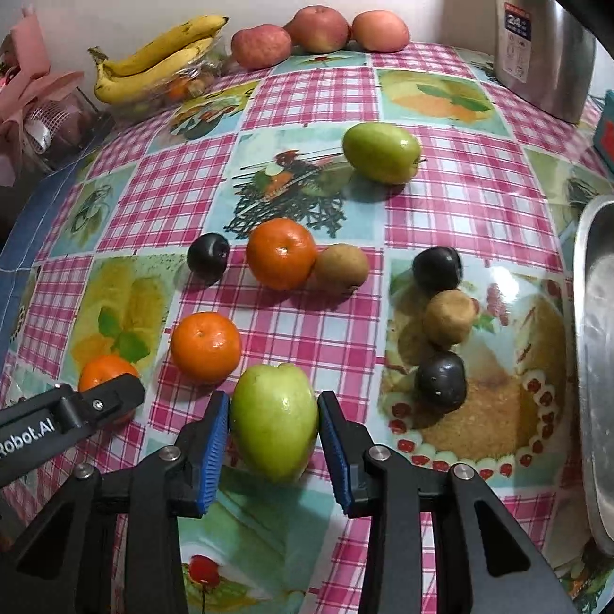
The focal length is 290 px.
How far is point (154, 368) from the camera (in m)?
0.17
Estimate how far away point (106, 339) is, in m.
0.19
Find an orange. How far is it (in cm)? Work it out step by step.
Location: (280, 252)
Endpoints: (268, 286), (292, 220)
Span in pixels = sqrt((292 - 268)^2 + (286 - 220)^2) = 70 px
Actual span ≈ 3.5 cm
Depth = focal length * actual span / span in pixels = 290 * 3.5 / 70 = 14.5 cm
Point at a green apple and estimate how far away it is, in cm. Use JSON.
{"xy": [272, 408], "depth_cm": 10.4}
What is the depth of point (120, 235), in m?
0.23
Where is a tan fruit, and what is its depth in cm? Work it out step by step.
Location: (341, 269)
Endpoints: (315, 263), (367, 276)
Span in pixels = sqrt((367 - 315)^2 + (276 - 263)^2) = 54 px
Actual span ≈ 2.5 cm
Depth = focal length * actual span / span in pixels = 290 * 2.5 / 54 = 13.4 cm
